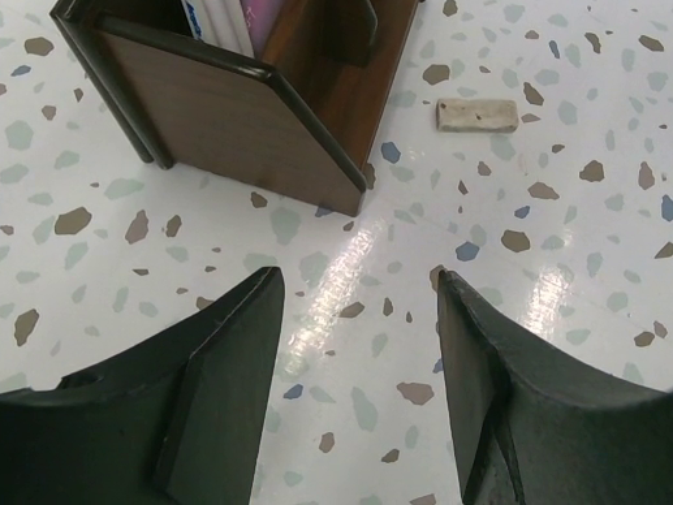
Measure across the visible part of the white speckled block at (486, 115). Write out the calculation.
Physical size ≈ 5.5 cm
Edges: (436, 115), (517, 115)
Size in pixels = 517 - 436 = 81 px
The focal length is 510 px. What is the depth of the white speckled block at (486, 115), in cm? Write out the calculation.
Depth = focal length · physical size / size in pixels = 510 · 5.5 / 81 = 34.6 cm
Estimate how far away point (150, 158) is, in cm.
30.4
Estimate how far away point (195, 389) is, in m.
0.079
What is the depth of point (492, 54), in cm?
37.3
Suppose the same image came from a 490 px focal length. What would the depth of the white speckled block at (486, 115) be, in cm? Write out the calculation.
Depth = focal length · physical size / size in pixels = 490 · 5.5 / 81 = 33.3 cm
